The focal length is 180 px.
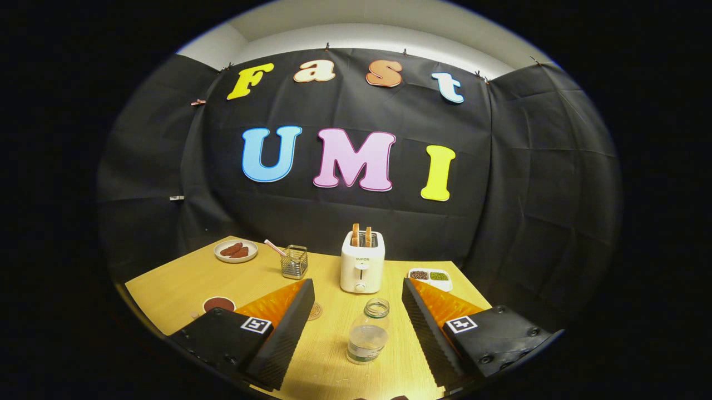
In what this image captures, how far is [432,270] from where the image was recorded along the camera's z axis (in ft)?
2.04

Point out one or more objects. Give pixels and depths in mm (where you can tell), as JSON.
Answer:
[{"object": "round coaster", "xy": [315, 311]}, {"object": "white toaster", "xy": [362, 265], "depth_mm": 460}, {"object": "brown cup", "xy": [219, 304]}, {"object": "bench", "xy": [178, 280]}]

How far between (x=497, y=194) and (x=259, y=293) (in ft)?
3.84

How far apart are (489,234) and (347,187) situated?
822 mm

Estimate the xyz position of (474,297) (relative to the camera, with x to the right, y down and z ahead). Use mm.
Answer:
(359, 324, 420)

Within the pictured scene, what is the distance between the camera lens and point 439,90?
0.75 metres

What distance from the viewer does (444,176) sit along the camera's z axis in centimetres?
81.0

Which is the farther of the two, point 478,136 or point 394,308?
point 478,136

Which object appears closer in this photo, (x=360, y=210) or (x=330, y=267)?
(x=330, y=267)

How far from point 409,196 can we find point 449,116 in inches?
22.08

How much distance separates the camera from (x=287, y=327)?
0.07m

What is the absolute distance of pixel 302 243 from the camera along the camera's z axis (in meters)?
0.83

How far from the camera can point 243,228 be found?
84.5 cm

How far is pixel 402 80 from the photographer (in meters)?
0.74

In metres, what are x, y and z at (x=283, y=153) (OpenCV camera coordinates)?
(-0.356, -0.292, 0.763)

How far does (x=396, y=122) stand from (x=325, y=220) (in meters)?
0.62

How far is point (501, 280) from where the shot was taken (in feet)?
2.32

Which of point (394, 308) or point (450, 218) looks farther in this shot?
point (450, 218)
